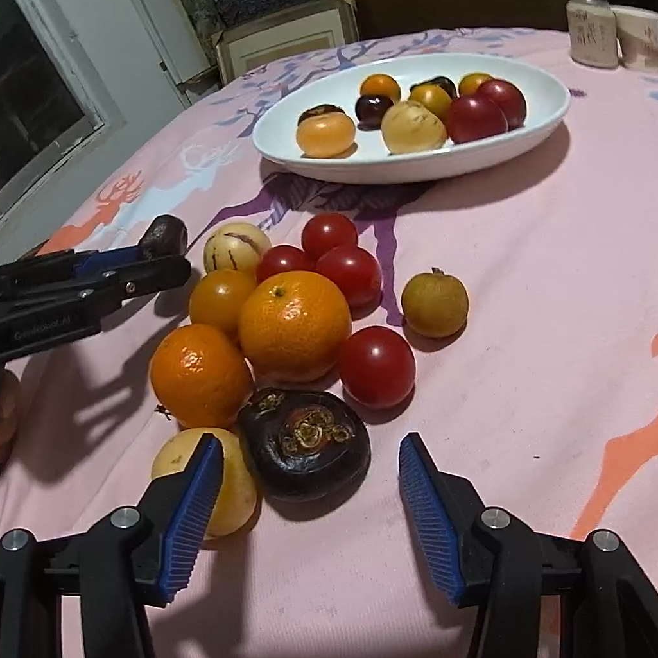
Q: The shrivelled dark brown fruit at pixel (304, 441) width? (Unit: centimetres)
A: Something like 4.2 centimetres.
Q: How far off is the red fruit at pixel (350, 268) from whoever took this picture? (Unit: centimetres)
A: It's 17.2 centimetres away.
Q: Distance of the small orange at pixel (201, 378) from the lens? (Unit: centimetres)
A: The depth is 14.5 centimetres.
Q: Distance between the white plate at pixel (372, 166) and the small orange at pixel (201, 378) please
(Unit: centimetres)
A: Approximately 14.4 centimetres.
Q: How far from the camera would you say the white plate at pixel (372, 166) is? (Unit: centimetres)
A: Depth: 20.1 centimetres.
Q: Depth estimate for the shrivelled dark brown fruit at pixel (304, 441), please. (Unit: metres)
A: 0.126 metres.
